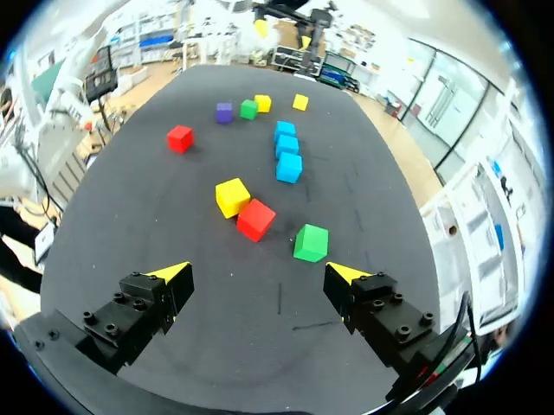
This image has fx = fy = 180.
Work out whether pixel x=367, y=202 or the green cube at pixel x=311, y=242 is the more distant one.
pixel x=367, y=202
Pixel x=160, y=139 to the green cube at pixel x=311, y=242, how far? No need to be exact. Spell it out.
twenty-nine centimetres
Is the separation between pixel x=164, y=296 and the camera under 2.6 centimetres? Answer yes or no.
no
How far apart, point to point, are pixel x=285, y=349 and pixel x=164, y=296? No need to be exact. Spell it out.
fifteen centimetres
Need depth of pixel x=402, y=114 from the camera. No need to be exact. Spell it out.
three hundred eleven centimetres
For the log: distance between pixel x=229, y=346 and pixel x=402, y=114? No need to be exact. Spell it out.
four hundred ninety-eight centimetres
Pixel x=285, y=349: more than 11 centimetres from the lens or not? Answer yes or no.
yes
